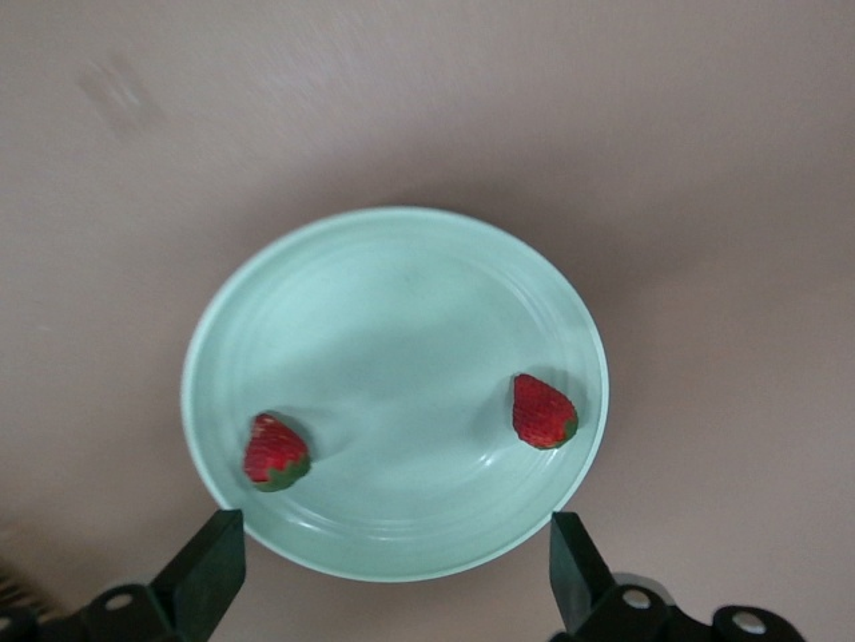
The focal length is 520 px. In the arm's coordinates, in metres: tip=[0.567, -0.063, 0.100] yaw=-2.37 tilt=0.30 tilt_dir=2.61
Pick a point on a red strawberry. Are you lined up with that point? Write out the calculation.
Red strawberry: pixel (544, 413)
Spot straight below the gripper: (392, 376)
Gap right in the picture ≈ 0.069 m
Gap up in the picture ≈ -0.010 m
Picture right, in the arm's axes = (cos(yaw), sin(yaw)) = (cos(-2.37), sin(-2.37)) = (-0.717, -0.697)
Picture up, in the arm's axes = (-sin(yaw), cos(yaw)) = (0.697, -0.717)
Move = gap right × picture right + gap up × picture up = 0.069 × (-0.717, -0.697) + (-0.010) × (0.697, -0.717) = (-0.056, -0.041) m
Goal = tip + move = (0.567, -0.063) + (-0.056, -0.041) = (0.511, -0.104) m
Distance to move = √((-0.056)² + (-0.041)²) = 0.069 m
Lined up (within 0.02 m)? 0.069 ≥ 0.02, so no
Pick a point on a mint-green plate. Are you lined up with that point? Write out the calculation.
Mint-green plate: pixel (381, 327)
Spot straight below the gripper: (392, 376)
Gap right in the picture ≈ -0.004 m
Gap up in the picture ≈ 0.026 m
Picture right, in the arm's axes = (cos(yaw), sin(yaw)) = (cos(-2.37), sin(-2.37)) = (-0.717, -0.697)
Picture up, in the arm's axes = (-sin(yaw), cos(yaw)) = (0.697, -0.717)
Move = gap right × picture right + gap up × picture up = -0.004 × (-0.717, -0.697) + 0.026 × (0.697, -0.717) = (0.021, -0.016) m
Goal = tip + move = (0.567, -0.063) + (0.021, -0.016) = (0.588, -0.079) m
Distance to move = √(0.021² + (-0.016)²) = 0.026 m
Lined up (within 0.02 m)? 0.026 ≥ 0.02, so no
